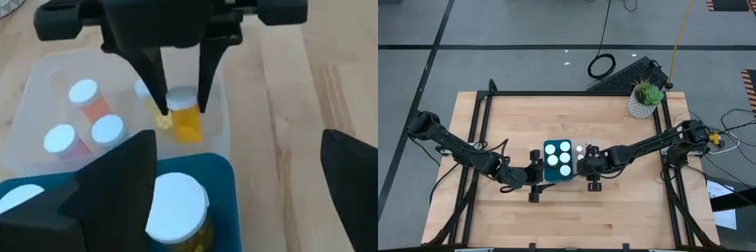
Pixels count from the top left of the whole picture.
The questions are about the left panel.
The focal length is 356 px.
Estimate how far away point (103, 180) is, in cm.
7.3
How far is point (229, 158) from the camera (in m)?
0.315
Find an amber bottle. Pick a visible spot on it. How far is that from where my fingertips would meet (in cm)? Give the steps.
Where the fingertips would meet: pixel (241, 147), depth ≈ 11.0 cm
Amber bottle: pixel (187, 123), depth ≈ 28.1 cm
Ahead = object depth - fingertip depth = 28.1 - 11.0 = 17.1 cm
Right of the fingertips ≈ -2.7 cm
Down from the fingertips ≈ 1.1 cm
Distance = sqrt(ahead^2 + right^2 + down^2) = sqrt(17.1^2 + (-2.7)^2 + 1.1^2) = 17.3 cm
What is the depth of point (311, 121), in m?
0.327
